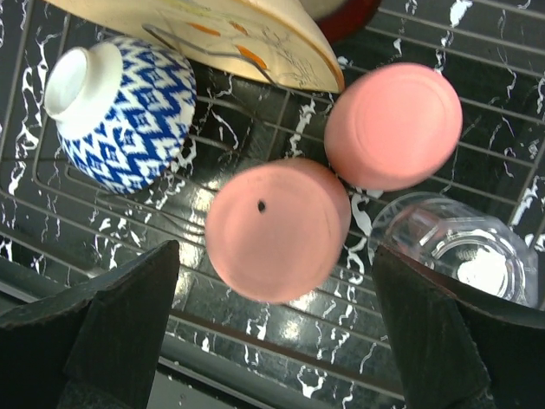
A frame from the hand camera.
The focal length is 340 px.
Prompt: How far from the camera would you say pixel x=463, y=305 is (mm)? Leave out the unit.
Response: 79

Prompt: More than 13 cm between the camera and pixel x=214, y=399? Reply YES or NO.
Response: YES

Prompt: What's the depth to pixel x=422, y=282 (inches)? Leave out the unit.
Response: 3.8

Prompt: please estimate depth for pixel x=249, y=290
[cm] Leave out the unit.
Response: 14.8

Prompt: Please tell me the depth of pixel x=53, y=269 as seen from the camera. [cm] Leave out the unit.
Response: 34.5

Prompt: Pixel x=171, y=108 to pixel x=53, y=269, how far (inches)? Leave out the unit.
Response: 9.5

